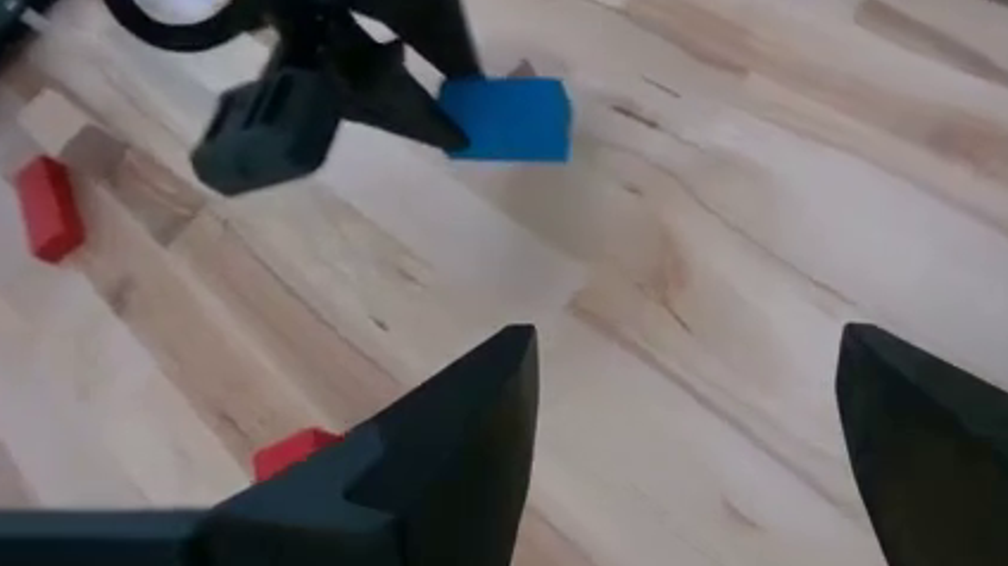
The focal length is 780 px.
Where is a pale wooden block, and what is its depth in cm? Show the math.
Pixel: (58, 124)
Endpoints: (31, 103), (111, 171)
Apparent span = sqrt((111 - 31)**2 + (171 - 103)**2) = 105 px
True span ~ 6.7 cm
Depth = focal length * true span / apparent span = 780 * 6.7 / 105 = 49.8 cm
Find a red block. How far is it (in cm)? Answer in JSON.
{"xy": [48, 203], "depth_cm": 47.6}
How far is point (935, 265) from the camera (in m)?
0.32
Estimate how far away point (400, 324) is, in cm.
38.4
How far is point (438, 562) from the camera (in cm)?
6.6
